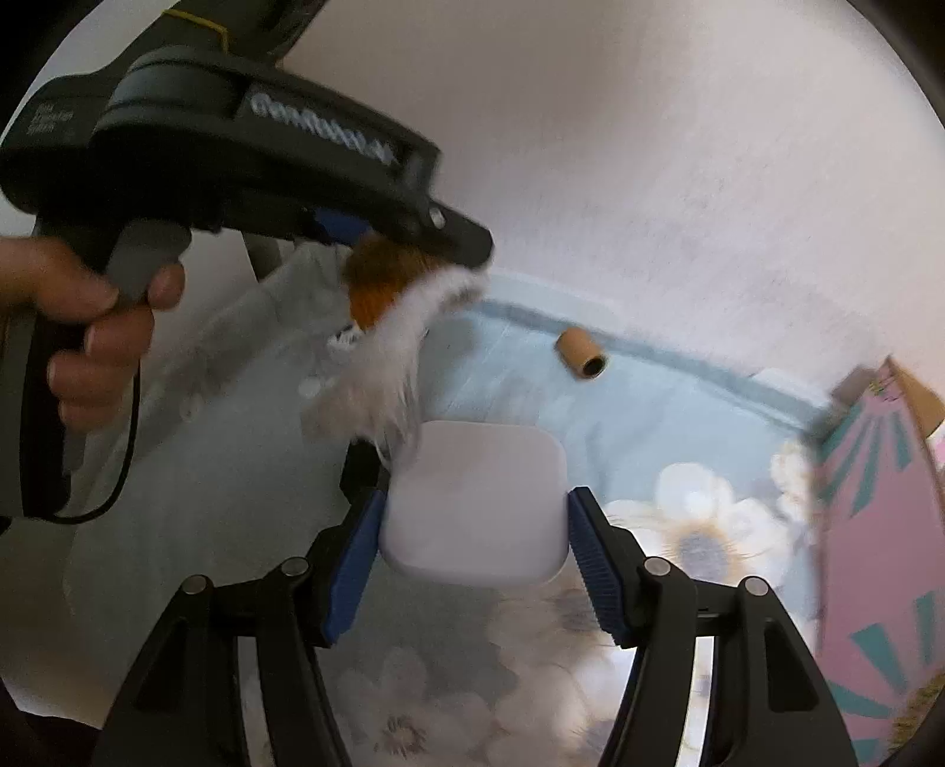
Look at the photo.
Operator: need width of the brown cardboard tube at (579, 352)
Robot: approx. 2.9 cm
Operator: What is the longest dimension of the brown cardboard tube at (579, 352)?
Robot: approx. 4.1 cm
Operator: So which is further, the floral bedsheet at (697, 531) or the smooth white rounded-square plastic case at (475, 502)?
Robot: the floral bedsheet
Operator: Give me the range from the camera to the brown cardboard tube at (579, 352).
Robot: approx. 23.8 cm
